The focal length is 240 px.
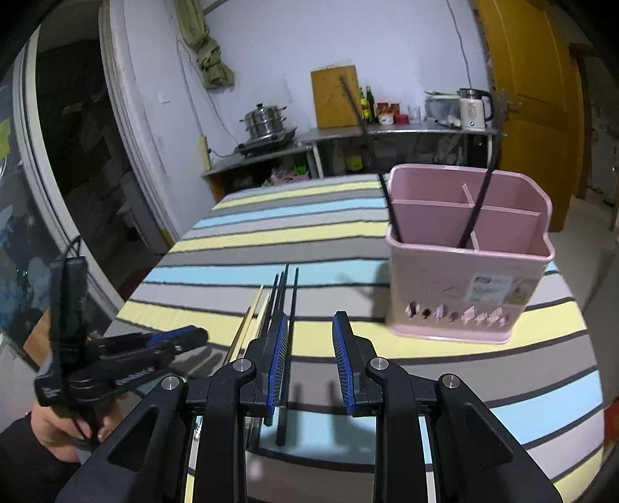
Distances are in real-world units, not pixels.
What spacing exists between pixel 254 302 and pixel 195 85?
1.665 meters

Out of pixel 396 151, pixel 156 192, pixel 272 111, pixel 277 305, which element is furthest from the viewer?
pixel 396 151

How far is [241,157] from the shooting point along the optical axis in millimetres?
1369

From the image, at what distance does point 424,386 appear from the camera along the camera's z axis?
0.224 ft

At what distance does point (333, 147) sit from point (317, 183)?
94.3cm

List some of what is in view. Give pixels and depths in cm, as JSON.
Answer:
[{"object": "pink holder", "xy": [468, 279], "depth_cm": 14.9}, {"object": "black chopsticks", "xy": [282, 294], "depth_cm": 30.6}]

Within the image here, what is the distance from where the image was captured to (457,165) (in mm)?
1250

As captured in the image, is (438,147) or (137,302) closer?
(137,302)

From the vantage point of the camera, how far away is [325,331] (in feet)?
0.805

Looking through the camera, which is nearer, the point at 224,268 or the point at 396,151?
the point at 224,268

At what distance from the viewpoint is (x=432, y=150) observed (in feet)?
4.211

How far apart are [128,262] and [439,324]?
3.024 m

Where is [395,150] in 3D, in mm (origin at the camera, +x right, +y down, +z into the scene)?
(573, -707, 1349)

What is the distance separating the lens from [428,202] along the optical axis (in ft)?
0.576

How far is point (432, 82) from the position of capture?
105.9 centimetres

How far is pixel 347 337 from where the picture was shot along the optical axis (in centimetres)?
9.6

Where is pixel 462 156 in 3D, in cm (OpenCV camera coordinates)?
(101.9, -67.5, 121.4)

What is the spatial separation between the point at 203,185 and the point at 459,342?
153.6 cm
